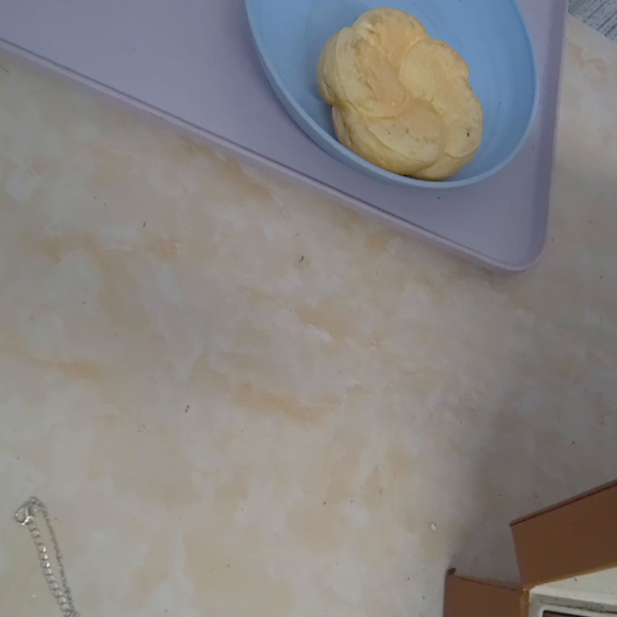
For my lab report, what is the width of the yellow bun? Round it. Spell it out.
ten centimetres

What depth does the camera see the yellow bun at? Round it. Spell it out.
twenty-eight centimetres

